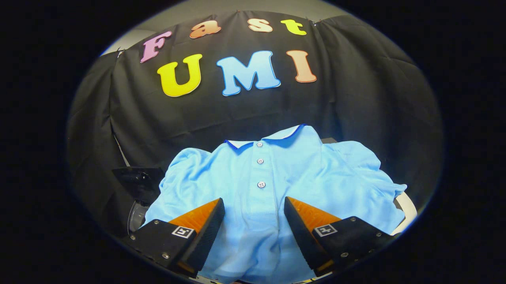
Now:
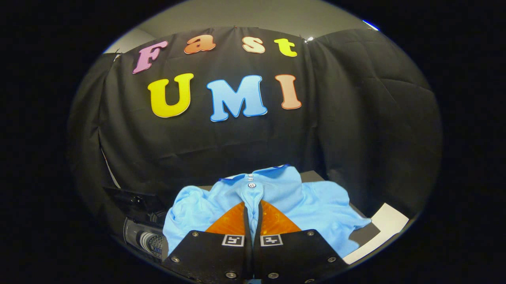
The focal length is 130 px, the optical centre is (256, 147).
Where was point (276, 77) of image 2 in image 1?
[288, 52]
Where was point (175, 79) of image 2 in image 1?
[184, 60]
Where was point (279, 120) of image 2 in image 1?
[294, 92]
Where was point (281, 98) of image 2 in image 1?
[294, 72]
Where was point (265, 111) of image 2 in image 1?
[278, 83]
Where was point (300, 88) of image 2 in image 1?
[313, 64]
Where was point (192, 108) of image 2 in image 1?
[203, 85]
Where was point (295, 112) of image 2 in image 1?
[310, 86]
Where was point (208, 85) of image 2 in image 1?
[218, 62]
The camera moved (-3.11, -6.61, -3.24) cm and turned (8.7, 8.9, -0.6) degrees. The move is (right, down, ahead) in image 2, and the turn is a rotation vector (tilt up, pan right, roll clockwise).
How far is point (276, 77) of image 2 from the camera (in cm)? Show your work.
Match in image 1: (288, 52)
Lens distortion: too large to triangulate
Depth ≈ 79.0 cm
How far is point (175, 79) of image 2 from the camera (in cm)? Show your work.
Match in image 1: (184, 60)
Lens distortion: too large to triangulate
Depth ≈ 60.3 cm
